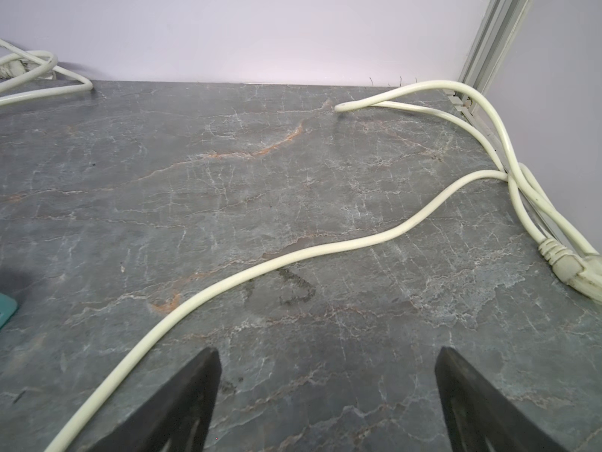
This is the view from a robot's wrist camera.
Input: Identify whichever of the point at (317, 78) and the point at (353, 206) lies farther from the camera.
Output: That would be the point at (317, 78).
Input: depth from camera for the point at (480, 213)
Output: I'd estimate 220 millimetres.
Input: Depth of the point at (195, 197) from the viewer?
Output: 238 millimetres or so.
